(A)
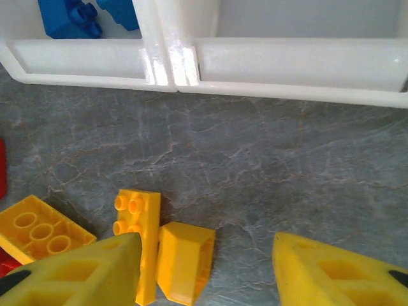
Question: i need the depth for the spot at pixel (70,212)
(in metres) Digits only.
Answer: 0.183

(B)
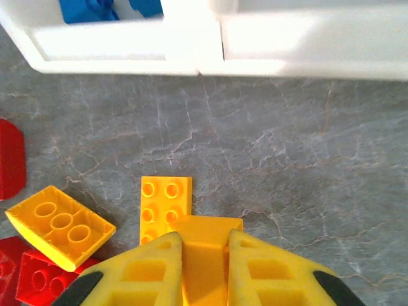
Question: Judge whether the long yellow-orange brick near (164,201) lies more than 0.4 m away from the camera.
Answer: no

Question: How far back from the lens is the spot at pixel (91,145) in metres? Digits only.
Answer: 0.185

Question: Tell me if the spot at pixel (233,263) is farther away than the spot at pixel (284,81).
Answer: no

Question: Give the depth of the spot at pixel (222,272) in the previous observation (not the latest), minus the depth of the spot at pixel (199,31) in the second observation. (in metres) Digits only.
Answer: 0.038

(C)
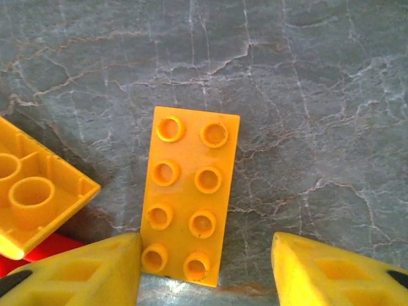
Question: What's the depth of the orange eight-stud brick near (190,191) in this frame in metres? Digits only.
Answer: 0.088

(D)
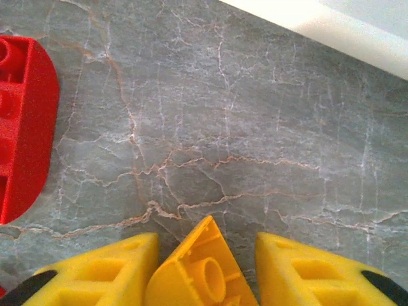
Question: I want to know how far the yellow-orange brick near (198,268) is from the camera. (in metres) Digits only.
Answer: 0.067

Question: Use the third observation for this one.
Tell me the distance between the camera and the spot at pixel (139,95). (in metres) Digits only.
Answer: 0.103

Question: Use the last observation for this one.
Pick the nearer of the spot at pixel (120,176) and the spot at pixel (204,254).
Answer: spot at pixel (204,254)

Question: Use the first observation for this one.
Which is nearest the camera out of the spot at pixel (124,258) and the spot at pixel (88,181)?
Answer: spot at pixel (124,258)

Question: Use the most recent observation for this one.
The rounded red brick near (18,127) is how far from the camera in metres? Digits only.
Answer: 0.082

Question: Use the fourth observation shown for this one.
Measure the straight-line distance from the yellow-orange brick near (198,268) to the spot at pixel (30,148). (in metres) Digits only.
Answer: 0.072

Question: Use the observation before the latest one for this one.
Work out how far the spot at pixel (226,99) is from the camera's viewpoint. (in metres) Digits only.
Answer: 0.098

